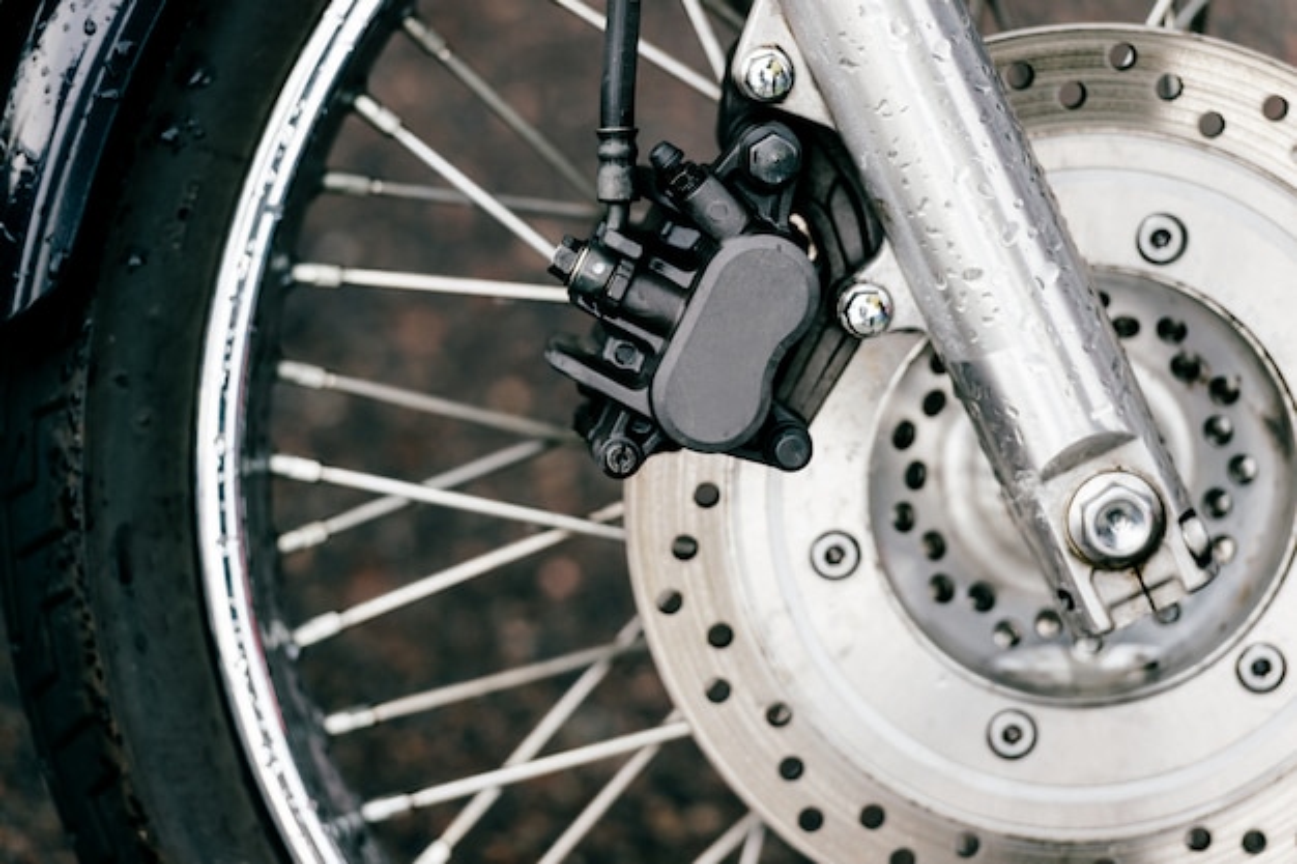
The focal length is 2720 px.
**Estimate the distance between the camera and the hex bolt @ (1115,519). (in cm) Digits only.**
81.5

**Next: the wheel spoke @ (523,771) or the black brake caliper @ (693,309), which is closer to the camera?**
black brake caliper

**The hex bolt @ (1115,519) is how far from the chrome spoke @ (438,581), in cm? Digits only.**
28.8

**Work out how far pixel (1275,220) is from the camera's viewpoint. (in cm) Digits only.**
93.7

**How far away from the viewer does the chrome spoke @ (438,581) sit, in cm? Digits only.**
100.1

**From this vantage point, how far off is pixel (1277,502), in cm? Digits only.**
96.5

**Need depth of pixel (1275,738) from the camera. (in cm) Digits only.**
95.5

